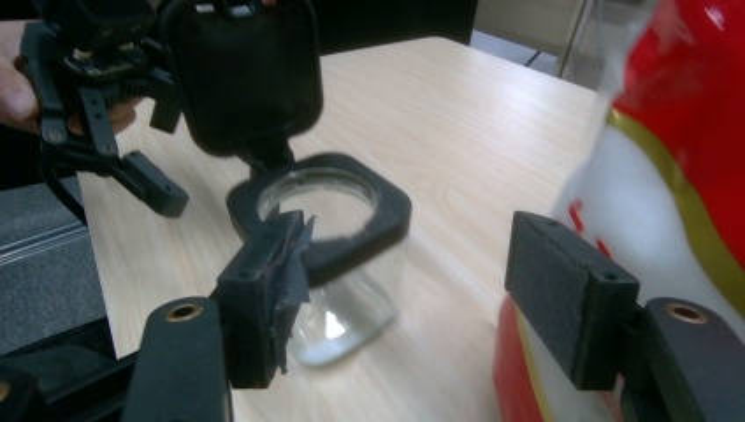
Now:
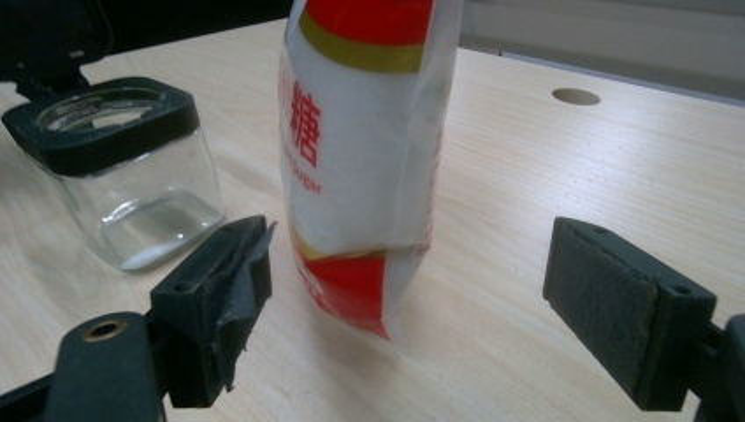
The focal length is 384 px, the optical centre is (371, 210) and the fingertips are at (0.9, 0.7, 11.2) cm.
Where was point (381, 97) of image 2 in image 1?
out of view
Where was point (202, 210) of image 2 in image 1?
[384, 304]
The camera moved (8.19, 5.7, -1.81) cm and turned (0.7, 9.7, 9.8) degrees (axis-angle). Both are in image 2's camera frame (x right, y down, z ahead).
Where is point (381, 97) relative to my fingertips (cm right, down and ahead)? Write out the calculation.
Match in image 1: out of view, so can't triangulate
Depth by eye ≈ 10.2 cm
Right of the camera = (x − centre x) × depth / focal length = (381 − 371) × 10.2 / 384 = 0.3 cm
Down from the camera = (y − centre y) × depth / focal length = (97 − 210) × 10.2 / 384 = -3.0 cm
From the fingertips = (right, down, depth) − fingertips = (0.3, -3.0, 10.2) − (0.9, 0.7, 11.2) = (-0.6, -3.7, -1.0) cm
Is that point where the fingertips would close? no
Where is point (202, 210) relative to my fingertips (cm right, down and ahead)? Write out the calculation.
Match in image 1: (384, 304)
Lens distortion: small
Without the rotation = (384, 304) rotated by (-0.7, -9.7, -9.8) degrees = (335, 311)
Disparity in x = 335 − 202 = 133 px
Pixels from centre = 335 − 371 = -36 px
Depth = (focal length × move right − pixels from centre × move ahead) / disparity = (384 × 8.19 − (-36) × (-1.81)) / 133 = (3144.96 − 65.16) / 133 = 3079.8 / 133 = 23.2 cm
Right of the camera = (x − centre x) × depth / focal length = (202 − 371) × 23.2 / 384 = -10.2 cm
Down from the camera = (y − centre y) × depth / focal length = (210 − 210) × 23.2 / 384 = 0.0 cm
From the fingertips = (right, down, depth) − fingertips = (-10.2, 0.0, 23.2) − (0.9, 0.7, 11.2) = (-11.1, -0.7, 12.0) cm
Is that point where the fingertips would close? no
